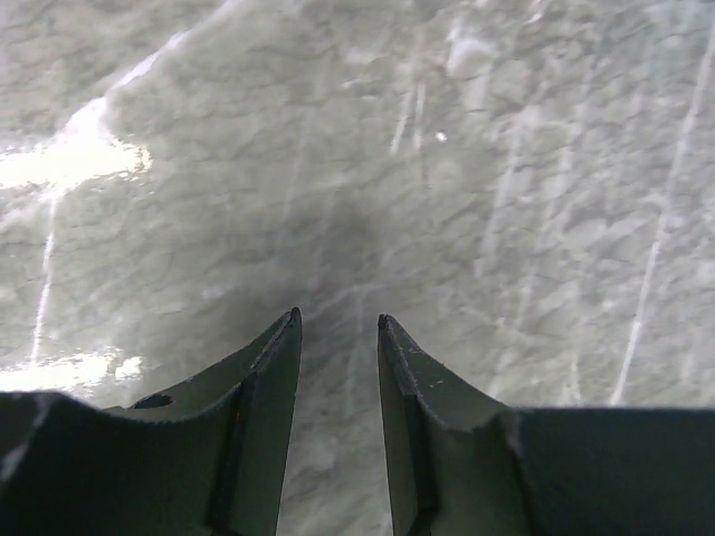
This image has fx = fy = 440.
Q: From this vantage point, how far off is the spot at (293, 438)? I need it in m. Format: JSON
A: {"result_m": 0.163}
Q: How far back from the lens is the spot at (323, 56)? I need it in m. Format: JSON
A: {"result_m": 0.152}
Q: From the camera, how far is the spot at (661, 35)? I need it in m. Format: JSON
A: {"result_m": 0.211}
